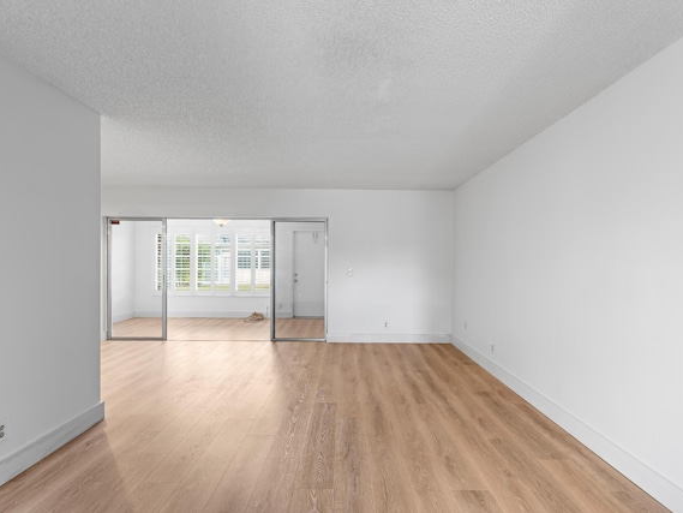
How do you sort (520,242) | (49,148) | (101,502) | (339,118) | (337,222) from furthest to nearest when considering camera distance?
(337,222) → (520,242) → (339,118) → (49,148) → (101,502)

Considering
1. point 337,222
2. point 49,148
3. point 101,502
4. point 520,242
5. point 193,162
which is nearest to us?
point 101,502

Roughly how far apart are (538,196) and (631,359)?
1.76 meters

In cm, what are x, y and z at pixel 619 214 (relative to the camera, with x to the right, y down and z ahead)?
(188, -28, 259)

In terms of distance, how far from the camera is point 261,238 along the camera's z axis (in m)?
9.04

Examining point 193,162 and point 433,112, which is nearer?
point 433,112

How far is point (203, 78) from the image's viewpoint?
2600 millimetres

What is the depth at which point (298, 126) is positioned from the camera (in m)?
3.54

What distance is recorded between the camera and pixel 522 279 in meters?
4.00

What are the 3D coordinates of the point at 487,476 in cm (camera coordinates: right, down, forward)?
(93, 140, 245)

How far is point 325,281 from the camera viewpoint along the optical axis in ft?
22.0

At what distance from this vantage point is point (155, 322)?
743 cm

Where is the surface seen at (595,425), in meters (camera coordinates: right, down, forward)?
(1.85, 1.23, 2.79)

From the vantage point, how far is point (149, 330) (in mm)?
7033

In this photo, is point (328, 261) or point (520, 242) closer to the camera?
point (520, 242)

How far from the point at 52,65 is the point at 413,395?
3975 mm

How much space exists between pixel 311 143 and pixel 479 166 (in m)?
2.32

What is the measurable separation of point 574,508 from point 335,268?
4.88 metres

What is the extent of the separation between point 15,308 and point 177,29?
6.52 ft

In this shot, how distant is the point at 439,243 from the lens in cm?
666

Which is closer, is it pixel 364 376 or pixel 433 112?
pixel 433 112

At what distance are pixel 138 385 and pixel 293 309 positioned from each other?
2.90 metres

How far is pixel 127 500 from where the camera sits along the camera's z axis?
2.21m
